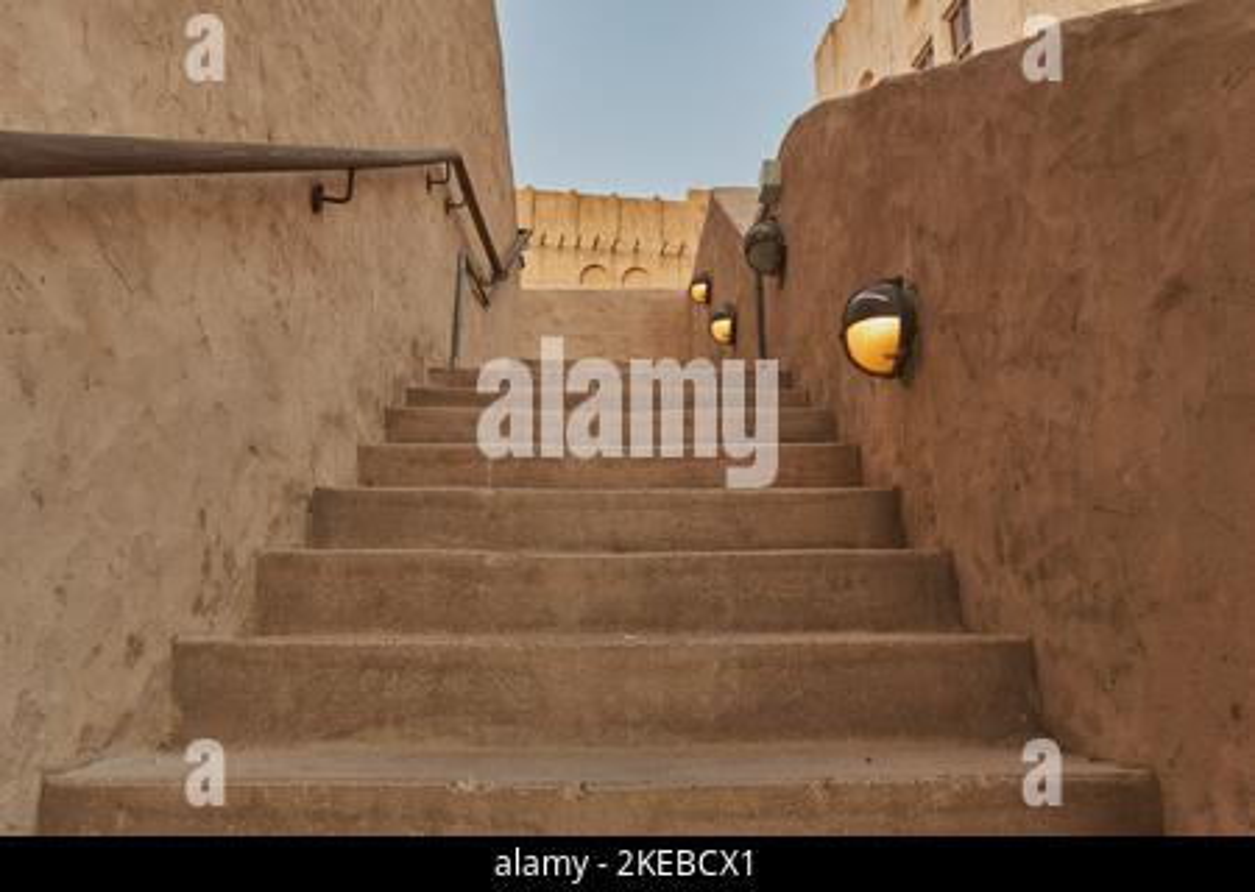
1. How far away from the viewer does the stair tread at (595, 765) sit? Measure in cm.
The depth is 125.2 cm.
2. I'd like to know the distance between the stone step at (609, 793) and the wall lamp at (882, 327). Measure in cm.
Approximately 110.9 cm.
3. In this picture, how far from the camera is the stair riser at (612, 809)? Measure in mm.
I'd say 1149 mm.
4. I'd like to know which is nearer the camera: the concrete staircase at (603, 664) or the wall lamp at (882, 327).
The concrete staircase, by the look of it.
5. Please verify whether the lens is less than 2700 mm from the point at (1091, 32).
yes
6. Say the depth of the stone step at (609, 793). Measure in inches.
Around 45.3 in.
